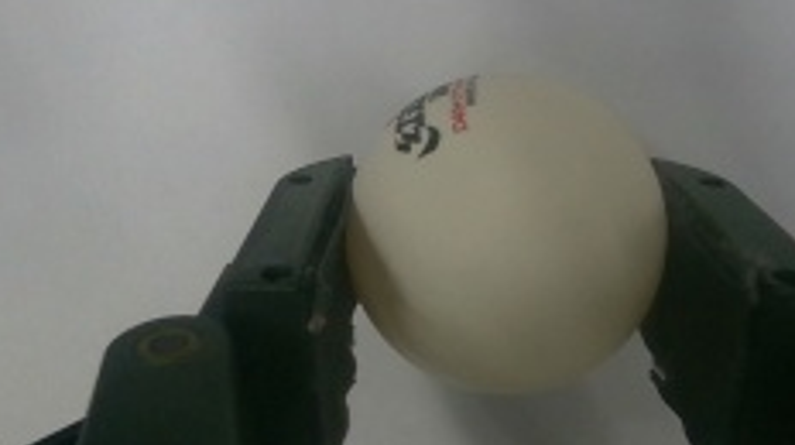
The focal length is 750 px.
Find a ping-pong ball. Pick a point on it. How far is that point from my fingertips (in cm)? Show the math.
Where the fingertips would meet: pixel (482, 224), depth ~ 11.2 cm
Ping-pong ball: pixel (508, 213), depth ~ 6.4 cm
Ahead = object depth - fingertip depth = 6.4 - 11.2 = -4.8 cm
Right of the fingertips ~ -0.2 cm
Down from the fingertips ~ -0.4 cm
Distance = sqrt(ahead**2 + right**2 + down**2) = sqrt((-4.8)**2 + (-0.2)**2 + (-0.4)**2) = 4.8 cm
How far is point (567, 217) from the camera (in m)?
0.064
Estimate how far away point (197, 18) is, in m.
0.143
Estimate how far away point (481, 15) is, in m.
0.143
